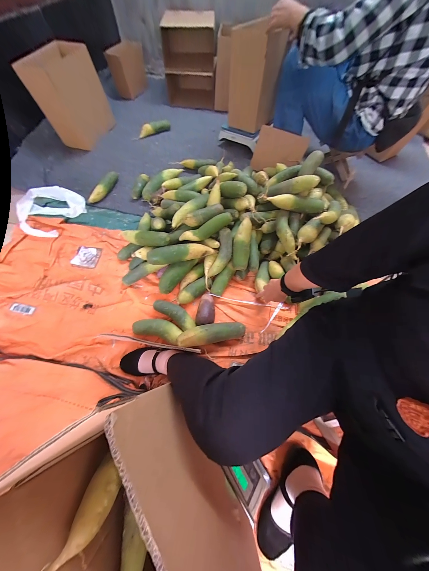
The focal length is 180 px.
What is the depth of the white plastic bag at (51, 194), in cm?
89.8
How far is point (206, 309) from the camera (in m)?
0.658
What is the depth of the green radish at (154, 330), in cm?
64.7
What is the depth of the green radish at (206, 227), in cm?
69.2
